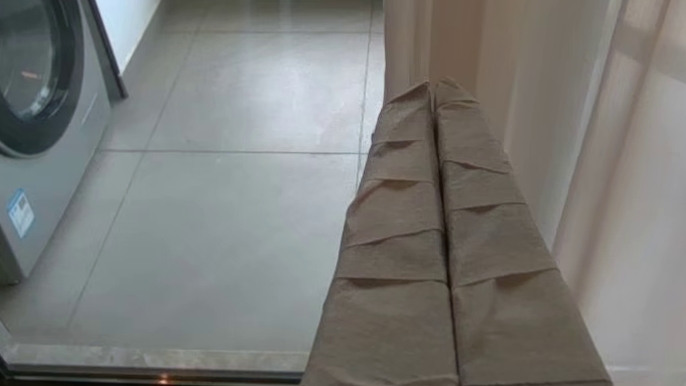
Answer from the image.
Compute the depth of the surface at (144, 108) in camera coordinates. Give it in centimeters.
Approx. 176.9cm

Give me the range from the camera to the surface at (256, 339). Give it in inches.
Approx. 52.9in

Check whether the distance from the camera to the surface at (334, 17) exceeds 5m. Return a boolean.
False

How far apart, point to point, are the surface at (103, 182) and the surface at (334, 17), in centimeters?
Approx. 80.9cm

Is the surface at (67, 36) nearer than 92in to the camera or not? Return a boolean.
True

